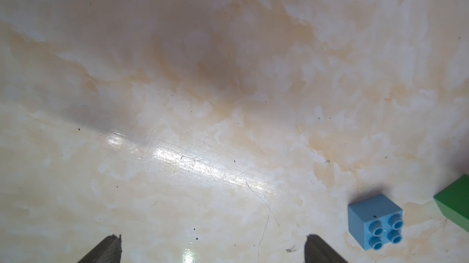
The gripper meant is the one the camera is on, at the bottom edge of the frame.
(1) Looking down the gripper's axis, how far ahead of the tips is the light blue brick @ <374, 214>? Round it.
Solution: 6 cm
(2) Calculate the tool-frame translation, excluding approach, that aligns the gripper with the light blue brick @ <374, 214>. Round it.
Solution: right: 13 cm and down: 4 cm
